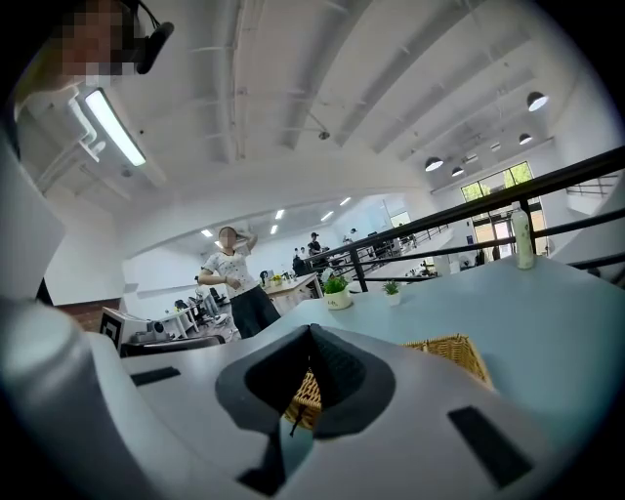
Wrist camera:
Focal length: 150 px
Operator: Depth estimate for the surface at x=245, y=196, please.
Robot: 263 centimetres
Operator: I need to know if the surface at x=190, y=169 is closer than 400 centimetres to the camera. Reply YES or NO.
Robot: YES
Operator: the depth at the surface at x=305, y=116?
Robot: 217 centimetres
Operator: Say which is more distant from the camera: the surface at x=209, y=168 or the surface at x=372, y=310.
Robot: the surface at x=209, y=168
